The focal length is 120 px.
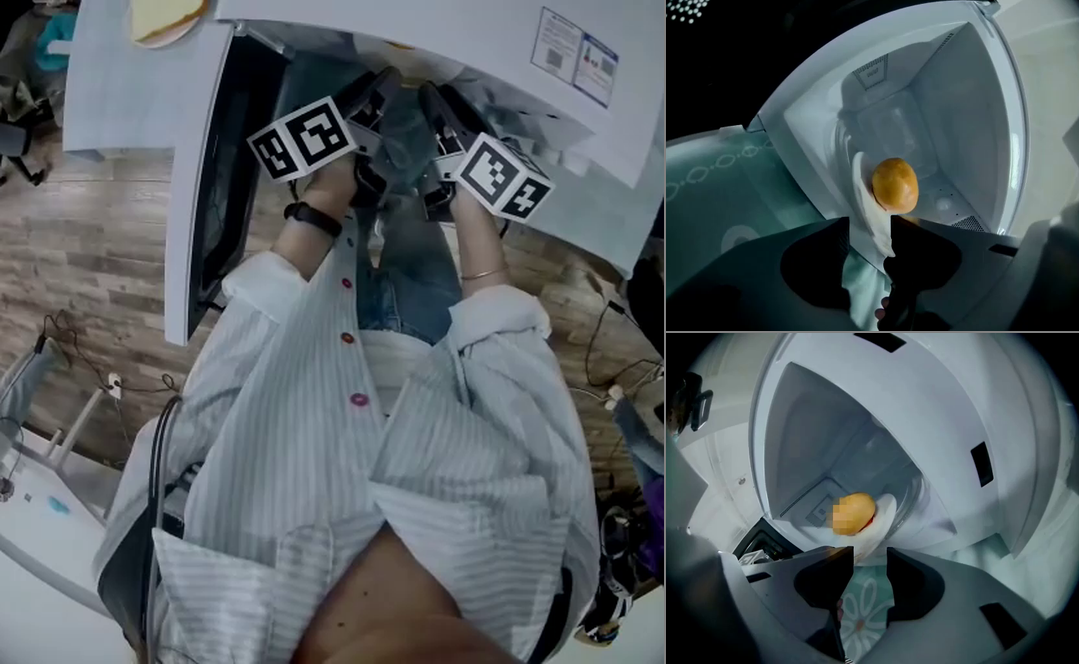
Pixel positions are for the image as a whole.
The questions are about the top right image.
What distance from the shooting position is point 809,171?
96mm

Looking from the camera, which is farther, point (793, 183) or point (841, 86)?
point (841, 86)

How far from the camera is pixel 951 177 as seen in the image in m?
0.282

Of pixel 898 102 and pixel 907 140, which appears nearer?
pixel 898 102

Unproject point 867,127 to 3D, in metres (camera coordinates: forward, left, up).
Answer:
(0.314, 0.014, 0.105)

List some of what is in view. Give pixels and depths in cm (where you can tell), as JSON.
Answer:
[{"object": "bun", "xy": [896, 185], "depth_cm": 12.8}, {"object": "plate", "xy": [861, 190]}, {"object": "microwave", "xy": [960, 106], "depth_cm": 15.3}]

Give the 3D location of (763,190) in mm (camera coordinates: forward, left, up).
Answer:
(76, 92, -22)

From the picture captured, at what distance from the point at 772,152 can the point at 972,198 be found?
339 millimetres

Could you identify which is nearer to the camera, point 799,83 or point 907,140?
point 799,83

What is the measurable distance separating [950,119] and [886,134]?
175mm

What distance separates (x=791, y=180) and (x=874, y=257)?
0.146m

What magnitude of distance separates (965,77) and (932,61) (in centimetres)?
6.1

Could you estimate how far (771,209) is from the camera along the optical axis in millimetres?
77

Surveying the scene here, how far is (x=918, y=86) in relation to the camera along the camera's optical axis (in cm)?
22.5

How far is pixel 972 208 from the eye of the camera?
0.646ft

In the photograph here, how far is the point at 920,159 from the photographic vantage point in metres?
0.355

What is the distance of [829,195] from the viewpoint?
0.104 metres

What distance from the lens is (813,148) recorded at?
0.315 ft
